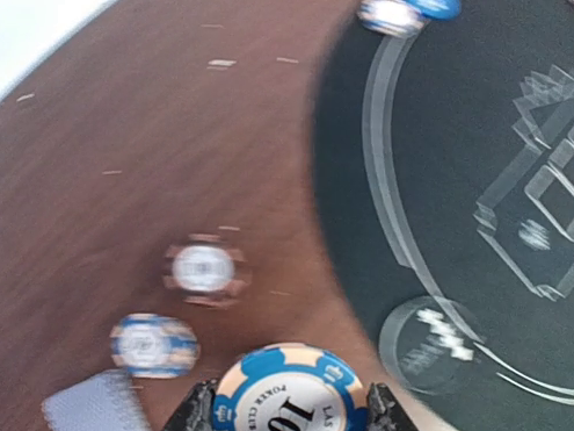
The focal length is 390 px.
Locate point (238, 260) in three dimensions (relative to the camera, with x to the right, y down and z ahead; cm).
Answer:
(-3.2, 3.0, 25.8)

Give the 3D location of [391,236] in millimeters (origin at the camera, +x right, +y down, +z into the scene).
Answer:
(68, 14, 250)

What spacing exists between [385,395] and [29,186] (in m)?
0.34

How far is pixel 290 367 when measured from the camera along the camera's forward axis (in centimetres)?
8.6

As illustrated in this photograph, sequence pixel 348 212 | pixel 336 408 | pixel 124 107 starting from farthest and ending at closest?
1. pixel 124 107
2. pixel 348 212
3. pixel 336 408

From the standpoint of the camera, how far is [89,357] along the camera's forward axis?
9.77 inches

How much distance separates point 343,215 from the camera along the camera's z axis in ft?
0.84

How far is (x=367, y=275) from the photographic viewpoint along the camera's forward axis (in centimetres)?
24.4

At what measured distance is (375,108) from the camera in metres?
0.28

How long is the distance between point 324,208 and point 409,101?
107 millimetres

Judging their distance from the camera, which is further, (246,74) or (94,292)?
(246,74)

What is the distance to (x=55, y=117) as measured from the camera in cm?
31.2

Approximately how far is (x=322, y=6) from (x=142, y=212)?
0.23 metres

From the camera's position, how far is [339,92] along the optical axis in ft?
0.93

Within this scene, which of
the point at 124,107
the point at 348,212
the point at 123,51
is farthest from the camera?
the point at 123,51

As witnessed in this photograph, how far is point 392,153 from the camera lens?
26.6 centimetres

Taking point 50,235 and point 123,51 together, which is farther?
point 123,51

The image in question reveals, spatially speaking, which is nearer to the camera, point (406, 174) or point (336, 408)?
point (336, 408)

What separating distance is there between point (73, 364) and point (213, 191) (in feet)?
0.56

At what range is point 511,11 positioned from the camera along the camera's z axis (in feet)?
0.96

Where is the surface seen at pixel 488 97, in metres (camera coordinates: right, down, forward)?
(0.160, -0.092, 0.271)

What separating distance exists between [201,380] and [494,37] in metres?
0.36

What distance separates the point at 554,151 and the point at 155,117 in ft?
1.05
